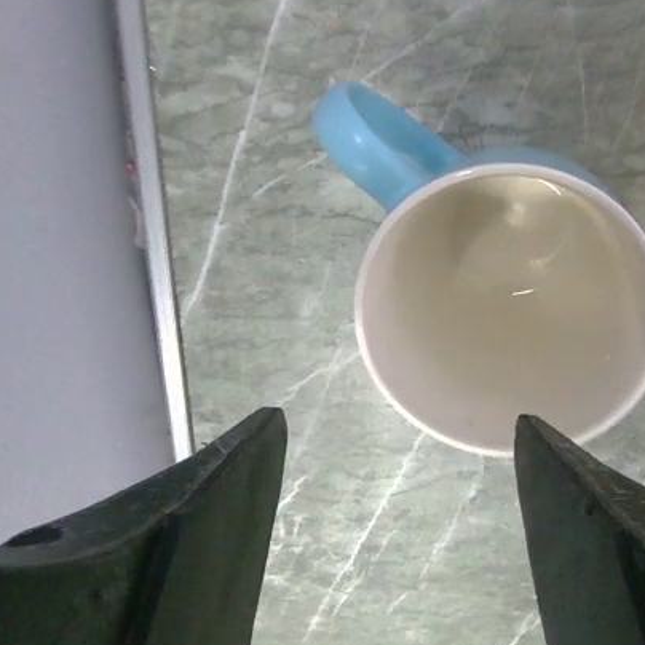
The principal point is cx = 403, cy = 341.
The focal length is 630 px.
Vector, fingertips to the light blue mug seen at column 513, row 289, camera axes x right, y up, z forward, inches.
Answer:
(1.8, 1.6, 4.7)
